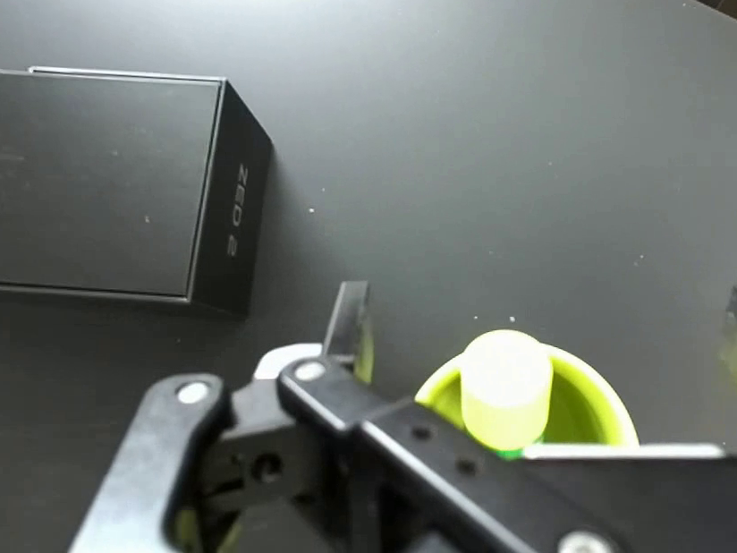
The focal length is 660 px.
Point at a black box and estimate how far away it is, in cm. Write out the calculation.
Location: (53, 180)
Endpoints: (45, 292), (65, 70)
Size in the image = √((65 - 45)² + (292 - 70)²) = 223 px
Real size ≈ 9.9 cm
Distance from the camera = focal length · real size / size in the image = 660 · 9.9 / 223 = 29.3 cm
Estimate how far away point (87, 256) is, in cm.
27.4
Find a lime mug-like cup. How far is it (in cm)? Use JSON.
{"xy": [589, 420], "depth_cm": 25.0}
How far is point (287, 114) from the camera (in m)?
0.368
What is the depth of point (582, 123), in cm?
36.0
